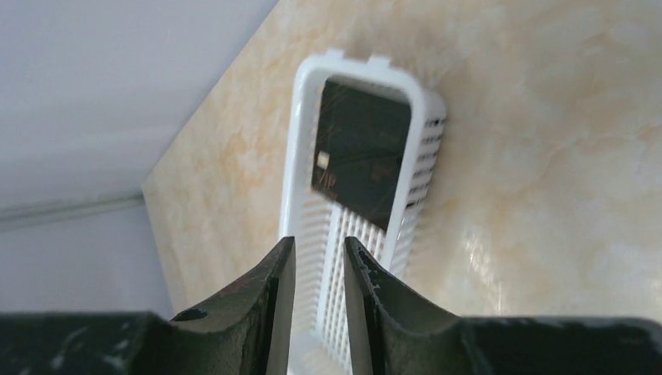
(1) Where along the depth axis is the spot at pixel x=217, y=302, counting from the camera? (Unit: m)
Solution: Its depth is about 0.079 meters.
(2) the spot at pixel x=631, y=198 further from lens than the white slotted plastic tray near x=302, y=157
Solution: no
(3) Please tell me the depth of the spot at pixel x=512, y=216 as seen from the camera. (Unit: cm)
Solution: I'd say 19.0 centimeters.
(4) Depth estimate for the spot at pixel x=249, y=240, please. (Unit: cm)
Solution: That's 42.1 centimeters.
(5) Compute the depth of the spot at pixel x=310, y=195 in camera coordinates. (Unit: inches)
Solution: Roughly 11.3 inches.
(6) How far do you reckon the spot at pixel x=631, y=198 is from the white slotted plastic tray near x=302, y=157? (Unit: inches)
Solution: 7.4 inches or so.
